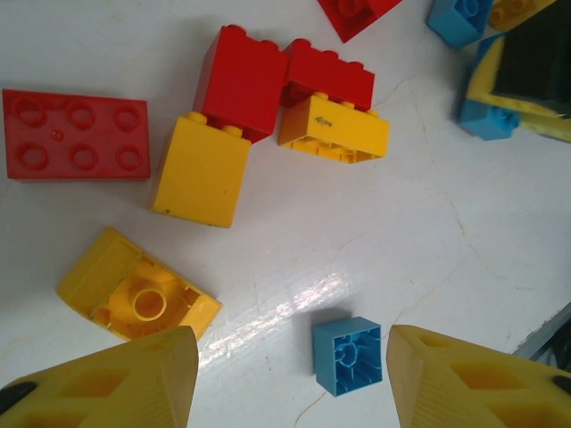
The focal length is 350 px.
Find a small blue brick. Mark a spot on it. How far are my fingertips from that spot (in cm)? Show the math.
Where the fingertips would meet: at (291, 343), depth ≈ 9.4 cm
Small blue brick: at (348, 355), depth ≈ 19.6 cm
Forward = object depth − fingertip depth = 19.6 − 9.4 = 10.2 cm
Right of the fingertips ≈ 3.3 cm
Down from the fingertips ≈ 4.5 cm
Straight-line distance = √(forward² + right² + down²) = √(10.2² + 3.3² + 4.5²) = 11.6 cm
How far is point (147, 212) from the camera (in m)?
0.161
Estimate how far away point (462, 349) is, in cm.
7.4
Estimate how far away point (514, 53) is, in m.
0.199
